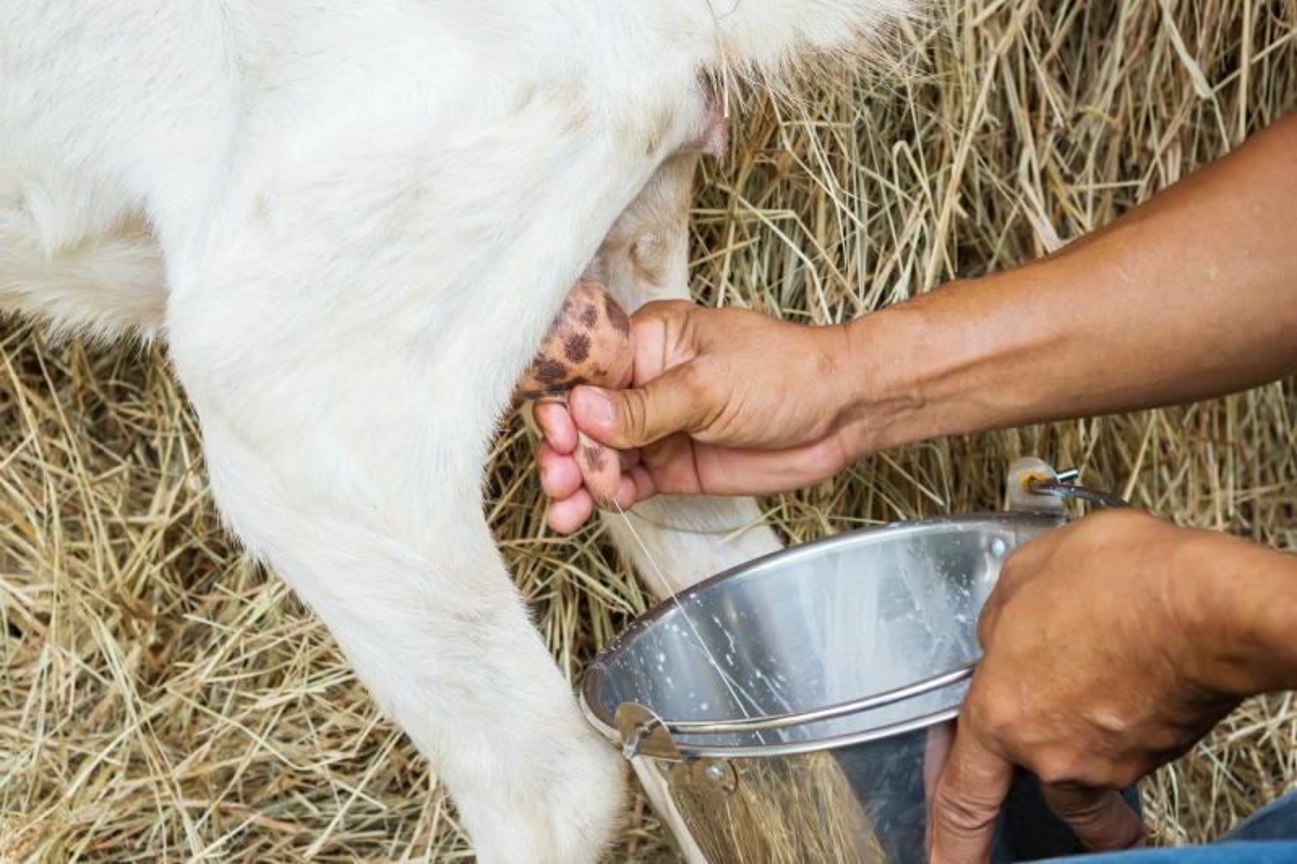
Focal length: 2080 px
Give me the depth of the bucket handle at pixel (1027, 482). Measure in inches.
37.4 in.

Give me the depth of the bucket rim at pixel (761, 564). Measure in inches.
39.4 in.

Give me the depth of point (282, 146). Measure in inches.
33.7 in.

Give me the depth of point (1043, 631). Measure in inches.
30.1 in.

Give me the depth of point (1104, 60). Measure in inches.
49.0 in.

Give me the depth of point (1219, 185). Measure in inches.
37.0 in.

